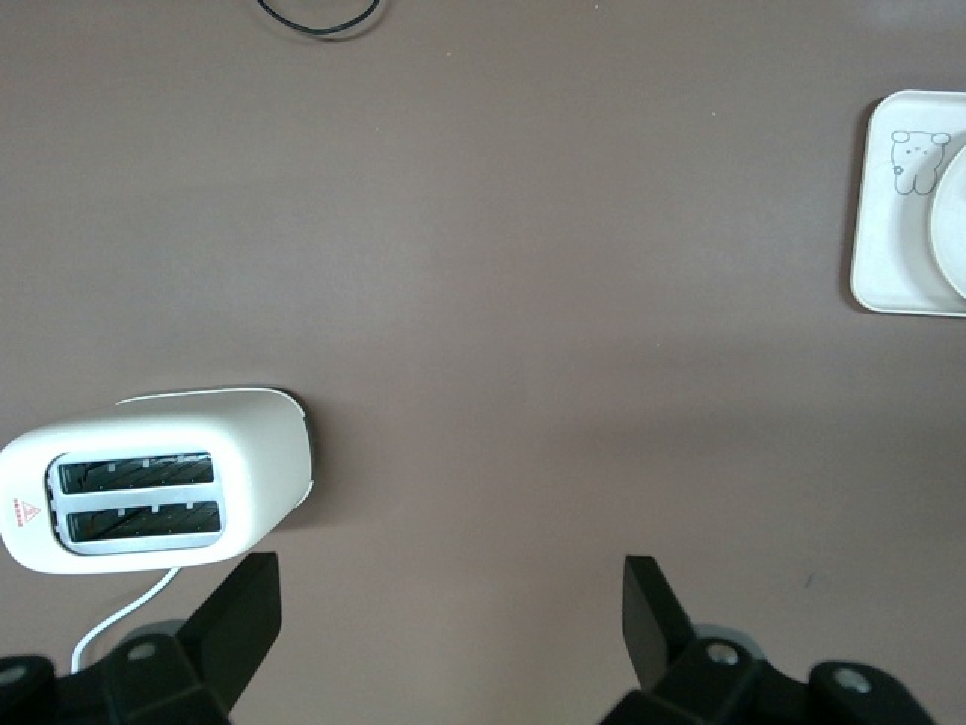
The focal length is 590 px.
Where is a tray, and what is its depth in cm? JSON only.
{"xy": [916, 127], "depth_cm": 58.5}
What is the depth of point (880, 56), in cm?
58.4
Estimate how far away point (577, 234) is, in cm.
60.6
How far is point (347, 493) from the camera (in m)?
0.638
